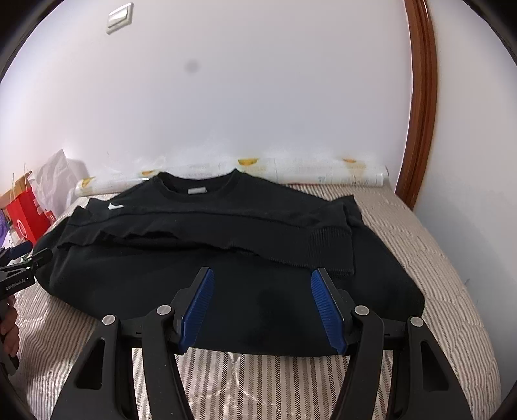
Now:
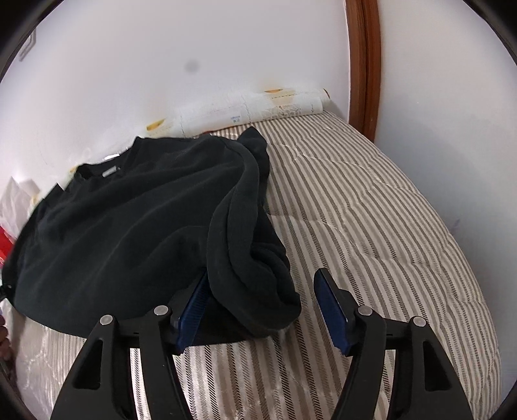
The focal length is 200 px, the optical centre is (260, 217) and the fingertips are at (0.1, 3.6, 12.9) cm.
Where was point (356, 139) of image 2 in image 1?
[407, 214]
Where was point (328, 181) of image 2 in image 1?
[394, 245]
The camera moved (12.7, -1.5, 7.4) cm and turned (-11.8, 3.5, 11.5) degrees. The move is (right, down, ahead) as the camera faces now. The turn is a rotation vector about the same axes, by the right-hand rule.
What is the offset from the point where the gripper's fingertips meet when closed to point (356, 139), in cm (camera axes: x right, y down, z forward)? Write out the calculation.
In image 1: (407, 214)
Lens distortion: too large to triangulate
Depth by eye ~ 27.0 cm
Right of the camera ~ 15.0 cm
Down from the camera ~ -12.2 cm
From the fingertips = (right, down, depth) - fingertips = (15.0, -12.2, 27.0) - (0.1, 3.6, 12.9) = (14.9, -15.8, 14.1) cm
Between the fingers? no
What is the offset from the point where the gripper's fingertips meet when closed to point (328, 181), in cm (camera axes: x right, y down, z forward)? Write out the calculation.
In image 1: (394, 245)
Lens distortion: too large to triangulate
Depth by eye ~ 21.0 cm
Right of the camera ~ 7.5 cm
Down from the camera ~ -4.1 cm
From the fingertips = (right, down, depth) - fingertips = (7.5, -4.1, 21.0) - (0.1, 3.6, 12.9) = (7.4, -7.7, 8.1) cm
Between the fingers? no
